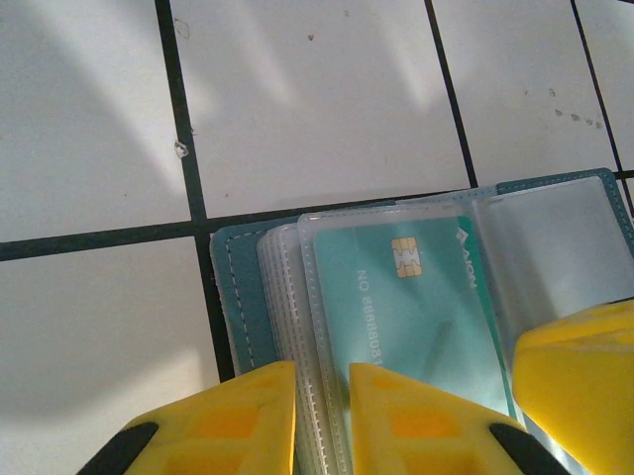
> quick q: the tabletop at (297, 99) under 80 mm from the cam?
no
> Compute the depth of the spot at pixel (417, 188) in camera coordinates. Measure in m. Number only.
0.133
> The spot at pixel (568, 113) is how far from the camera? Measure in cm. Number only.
17.7
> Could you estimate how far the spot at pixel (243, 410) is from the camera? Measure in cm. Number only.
7.1
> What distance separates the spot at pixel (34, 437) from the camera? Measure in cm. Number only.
8.0
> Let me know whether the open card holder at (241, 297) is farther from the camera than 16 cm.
no
